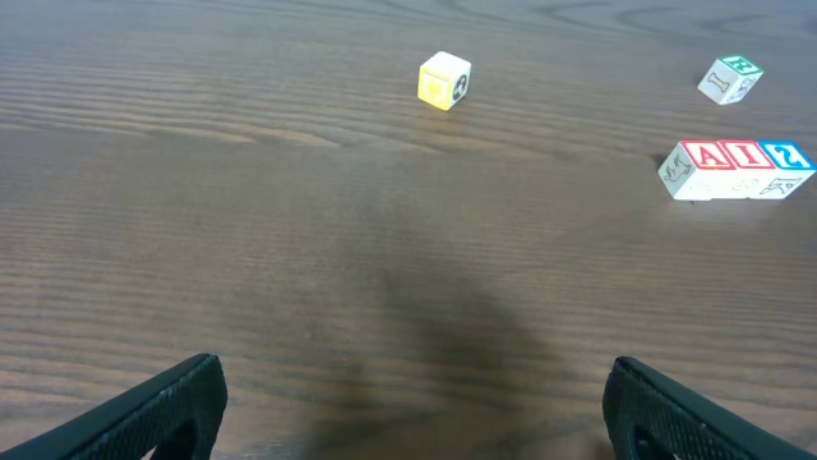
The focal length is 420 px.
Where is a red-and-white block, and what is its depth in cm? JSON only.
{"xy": [730, 168], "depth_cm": 27.8}
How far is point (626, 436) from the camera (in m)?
0.086
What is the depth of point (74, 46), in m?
0.353
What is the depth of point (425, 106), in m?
0.339
